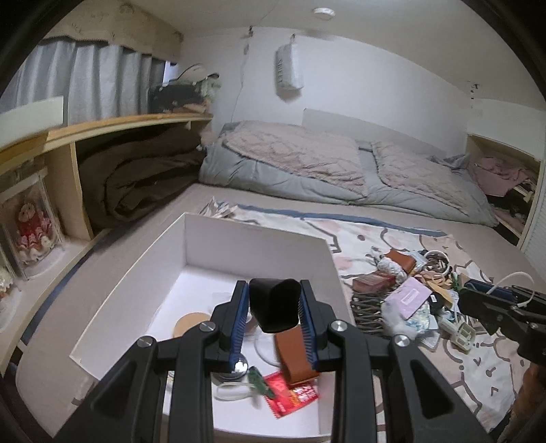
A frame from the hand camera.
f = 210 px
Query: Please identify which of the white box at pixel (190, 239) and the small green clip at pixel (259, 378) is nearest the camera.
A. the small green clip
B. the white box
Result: A
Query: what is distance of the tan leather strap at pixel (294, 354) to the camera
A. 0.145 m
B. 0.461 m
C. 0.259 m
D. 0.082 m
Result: C
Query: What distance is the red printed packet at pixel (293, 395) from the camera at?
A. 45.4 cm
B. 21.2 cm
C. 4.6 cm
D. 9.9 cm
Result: B
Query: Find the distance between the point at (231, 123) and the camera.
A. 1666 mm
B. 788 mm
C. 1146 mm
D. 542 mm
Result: C
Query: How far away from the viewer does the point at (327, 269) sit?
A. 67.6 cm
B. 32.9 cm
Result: B
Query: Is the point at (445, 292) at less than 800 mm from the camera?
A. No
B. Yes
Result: B
